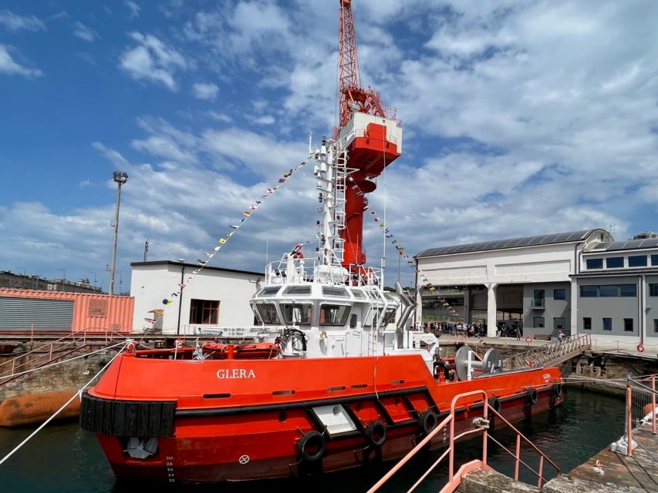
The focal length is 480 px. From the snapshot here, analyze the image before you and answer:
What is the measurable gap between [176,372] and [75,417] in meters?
7.41

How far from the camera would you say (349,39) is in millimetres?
18154

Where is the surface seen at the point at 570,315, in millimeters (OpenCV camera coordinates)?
(14051, 4004, 27530)

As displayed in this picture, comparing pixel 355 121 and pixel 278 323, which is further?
pixel 355 121

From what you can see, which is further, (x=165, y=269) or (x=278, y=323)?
(x=165, y=269)

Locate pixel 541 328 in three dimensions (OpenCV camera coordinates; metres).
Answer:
(13.04, 5.03, 29.13)

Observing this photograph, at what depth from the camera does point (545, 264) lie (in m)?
28.8

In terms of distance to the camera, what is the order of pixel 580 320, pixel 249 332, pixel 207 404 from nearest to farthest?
1. pixel 207 404
2. pixel 249 332
3. pixel 580 320

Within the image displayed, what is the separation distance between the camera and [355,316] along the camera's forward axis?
397 inches

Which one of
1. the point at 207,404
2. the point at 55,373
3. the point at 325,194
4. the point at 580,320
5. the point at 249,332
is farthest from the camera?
the point at 580,320

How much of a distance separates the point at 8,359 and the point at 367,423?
10.6 meters

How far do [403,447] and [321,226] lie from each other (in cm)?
518

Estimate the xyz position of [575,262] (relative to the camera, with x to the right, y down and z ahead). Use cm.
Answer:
(1439, 91, 2756)

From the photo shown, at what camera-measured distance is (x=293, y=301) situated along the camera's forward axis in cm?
945

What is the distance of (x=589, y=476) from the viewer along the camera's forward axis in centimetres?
508

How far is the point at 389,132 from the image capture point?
47.4 feet

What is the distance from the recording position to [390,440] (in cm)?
908

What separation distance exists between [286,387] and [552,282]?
25025 millimetres

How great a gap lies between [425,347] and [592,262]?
64.3 ft

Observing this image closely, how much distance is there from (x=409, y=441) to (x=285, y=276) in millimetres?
4322

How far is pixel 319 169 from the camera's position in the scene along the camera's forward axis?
11398 millimetres

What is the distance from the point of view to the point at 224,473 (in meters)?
7.53

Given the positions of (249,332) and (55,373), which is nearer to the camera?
(249,332)
